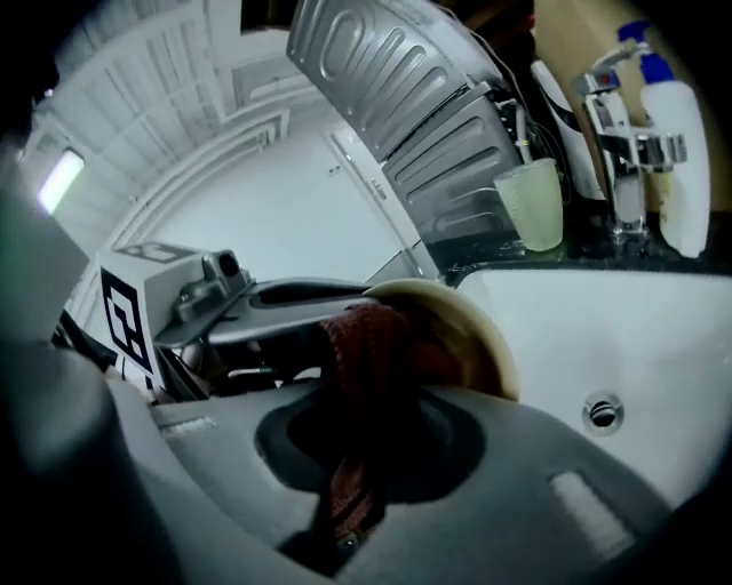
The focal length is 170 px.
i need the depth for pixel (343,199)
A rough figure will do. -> The depth at pixel (343,199) is 207 centimeters.
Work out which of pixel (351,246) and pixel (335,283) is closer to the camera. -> Of pixel (351,246) and pixel (335,283), nearest the camera position is pixel (335,283).
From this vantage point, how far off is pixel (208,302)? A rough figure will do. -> The z-distance from the camera to pixel (208,302) is 8 centimeters.
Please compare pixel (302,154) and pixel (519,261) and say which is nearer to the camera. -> Measured from the camera, the closer of pixel (302,154) and pixel (519,261) is pixel (519,261).
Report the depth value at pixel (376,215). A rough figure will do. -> The image puts pixel (376,215) at a depth of 229 centimeters.
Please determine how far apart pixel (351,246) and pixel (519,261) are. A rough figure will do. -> The distance of pixel (351,246) from pixel (519,261) is about 208 centimeters.
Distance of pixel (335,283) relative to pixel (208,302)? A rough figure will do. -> Between pixel (208,302) and pixel (335,283), the distance is 9 centimeters.
